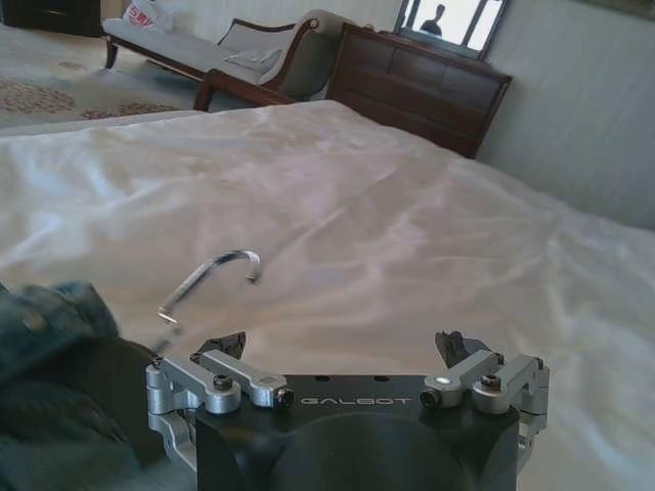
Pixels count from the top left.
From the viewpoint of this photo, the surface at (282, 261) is 50 cm away.
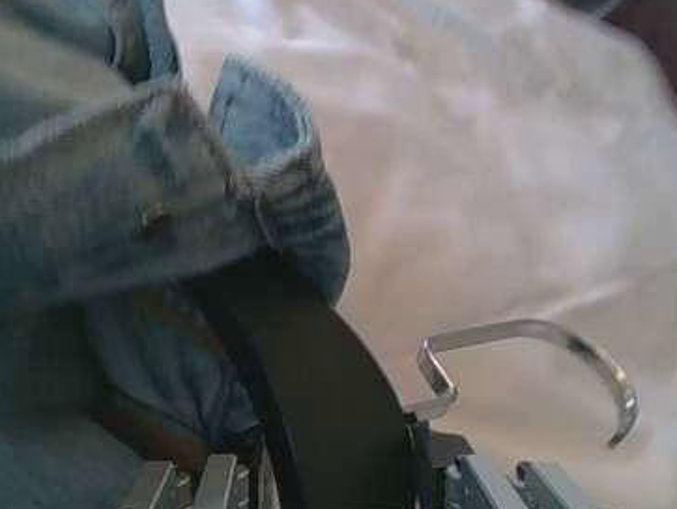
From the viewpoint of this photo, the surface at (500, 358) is 41 cm away.
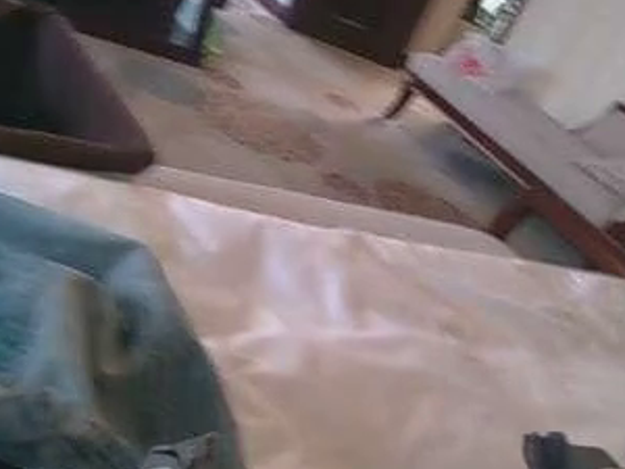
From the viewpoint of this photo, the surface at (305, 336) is 79 cm away.
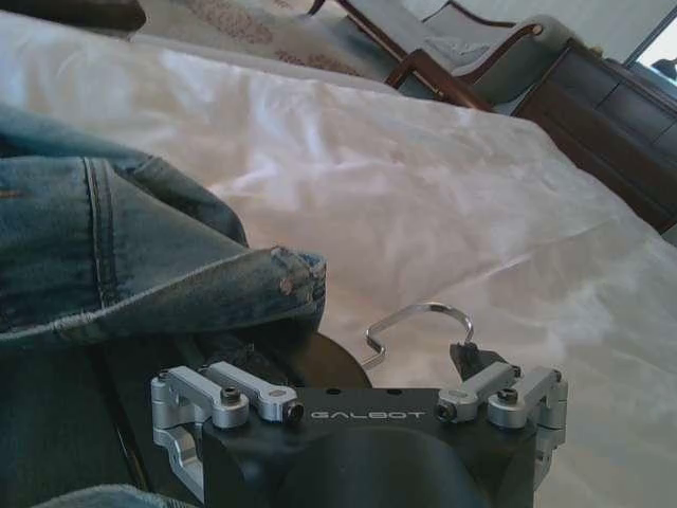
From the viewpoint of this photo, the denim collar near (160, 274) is 23 cm away.
